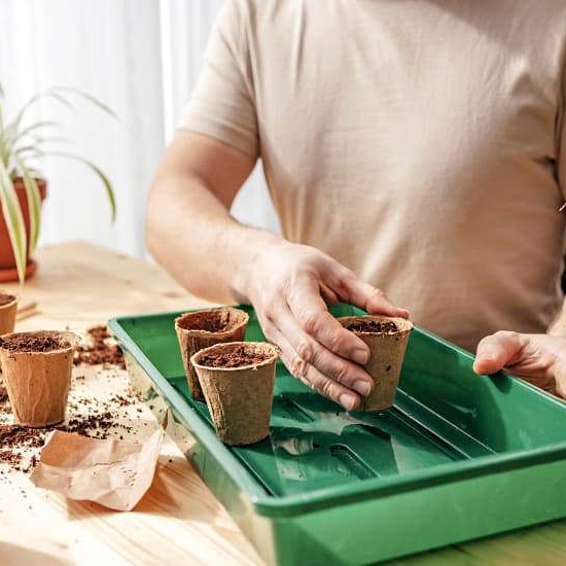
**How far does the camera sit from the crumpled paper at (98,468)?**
About 92.0 cm

